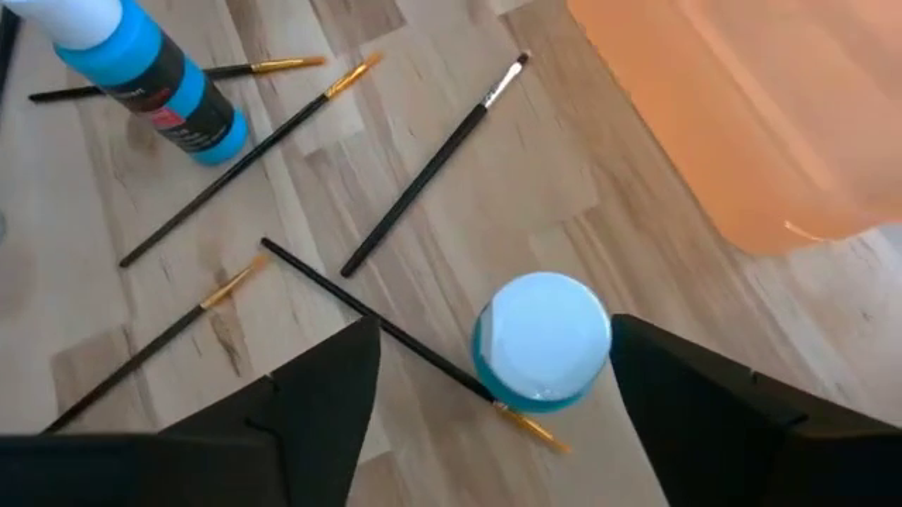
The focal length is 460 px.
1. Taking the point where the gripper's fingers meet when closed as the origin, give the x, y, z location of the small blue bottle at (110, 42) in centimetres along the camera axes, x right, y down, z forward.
(-13.3, -9.2, 5.0)
